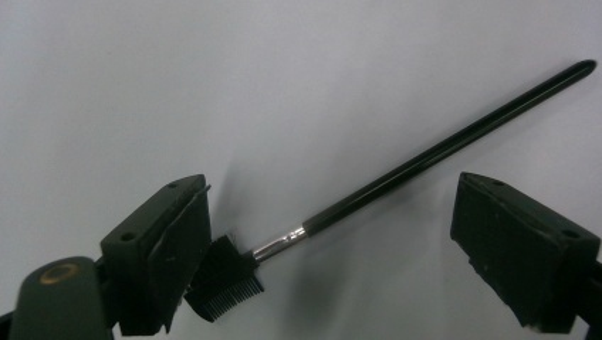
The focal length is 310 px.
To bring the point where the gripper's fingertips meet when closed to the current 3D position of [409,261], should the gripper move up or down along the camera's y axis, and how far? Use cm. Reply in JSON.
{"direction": "down", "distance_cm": 2.7}

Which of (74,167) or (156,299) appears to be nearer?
(156,299)

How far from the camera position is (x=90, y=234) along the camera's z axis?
117 millimetres

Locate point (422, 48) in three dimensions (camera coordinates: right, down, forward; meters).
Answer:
(0.045, -0.045, 0.113)

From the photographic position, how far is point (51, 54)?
119mm

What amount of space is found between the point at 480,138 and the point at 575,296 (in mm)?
64

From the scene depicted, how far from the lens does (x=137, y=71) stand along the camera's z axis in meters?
0.117

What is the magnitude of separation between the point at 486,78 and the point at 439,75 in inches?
0.67

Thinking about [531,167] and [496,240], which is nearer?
[496,240]

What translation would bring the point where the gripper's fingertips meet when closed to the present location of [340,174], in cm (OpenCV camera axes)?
(0.4, -0.5, 0.1)

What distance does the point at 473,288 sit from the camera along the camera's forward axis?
0.111 metres

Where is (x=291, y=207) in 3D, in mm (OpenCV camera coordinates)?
(-3, 14, 114)

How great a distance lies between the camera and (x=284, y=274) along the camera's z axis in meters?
0.113

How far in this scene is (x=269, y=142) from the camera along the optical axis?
0.376 ft

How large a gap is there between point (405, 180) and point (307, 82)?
2.00 inches

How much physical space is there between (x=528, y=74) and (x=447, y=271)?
0.078 m

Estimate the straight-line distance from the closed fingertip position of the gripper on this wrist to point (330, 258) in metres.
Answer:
0.026

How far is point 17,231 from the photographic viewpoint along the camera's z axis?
0.389 feet

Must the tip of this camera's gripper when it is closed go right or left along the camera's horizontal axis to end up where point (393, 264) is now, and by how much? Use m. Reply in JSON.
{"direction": "right", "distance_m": 0.023}

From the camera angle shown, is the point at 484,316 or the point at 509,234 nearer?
the point at 509,234

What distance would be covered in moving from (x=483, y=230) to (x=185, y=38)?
11.8 cm

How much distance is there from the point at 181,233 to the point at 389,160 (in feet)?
0.246

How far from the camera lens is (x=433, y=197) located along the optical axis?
112 millimetres

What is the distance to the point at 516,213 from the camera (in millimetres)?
67

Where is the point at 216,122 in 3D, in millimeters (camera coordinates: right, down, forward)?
(-32, -18, 116)
